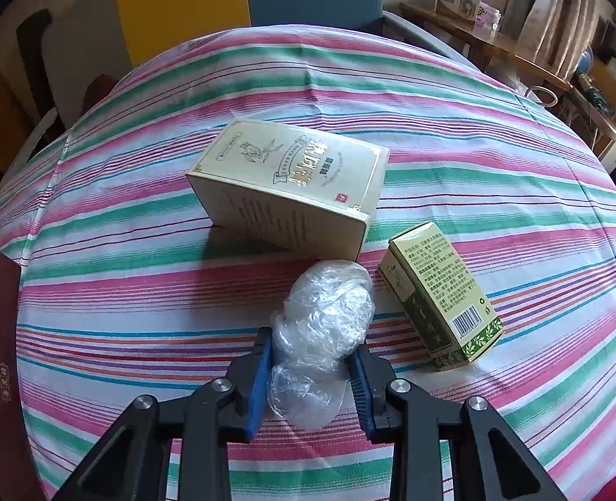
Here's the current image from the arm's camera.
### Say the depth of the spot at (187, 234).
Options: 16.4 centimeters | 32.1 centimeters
16.4 centimeters

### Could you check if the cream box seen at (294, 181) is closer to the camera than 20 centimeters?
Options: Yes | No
Yes

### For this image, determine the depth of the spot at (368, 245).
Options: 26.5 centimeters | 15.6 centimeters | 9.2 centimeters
15.6 centimeters

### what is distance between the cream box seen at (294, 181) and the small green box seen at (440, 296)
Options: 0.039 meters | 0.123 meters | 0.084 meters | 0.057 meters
0.084 meters

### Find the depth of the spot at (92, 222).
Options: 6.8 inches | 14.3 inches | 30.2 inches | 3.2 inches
6.8 inches

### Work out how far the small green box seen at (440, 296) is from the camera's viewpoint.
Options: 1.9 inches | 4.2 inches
4.2 inches

